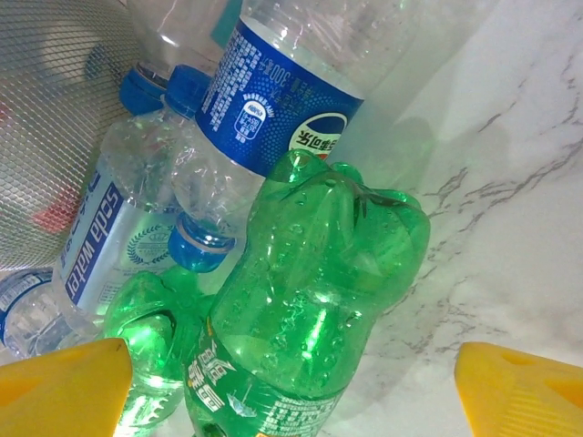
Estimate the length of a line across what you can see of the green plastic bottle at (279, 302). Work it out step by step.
Physical size ~ 5.3 cm
Opposite edges: (228, 277), (365, 344)
Size in pixels = sqrt((365 - 228)**2 + (344 - 277)**2) = 153 px
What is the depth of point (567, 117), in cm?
11.3
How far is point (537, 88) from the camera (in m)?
0.118
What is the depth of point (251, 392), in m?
0.116
